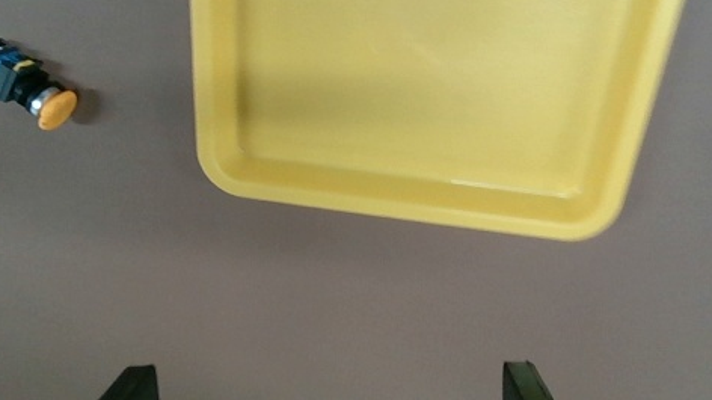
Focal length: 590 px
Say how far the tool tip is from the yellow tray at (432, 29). 31.6cm
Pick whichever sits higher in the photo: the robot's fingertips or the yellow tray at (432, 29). the yellow tray at (432, 29)
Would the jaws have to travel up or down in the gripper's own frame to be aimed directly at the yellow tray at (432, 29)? up
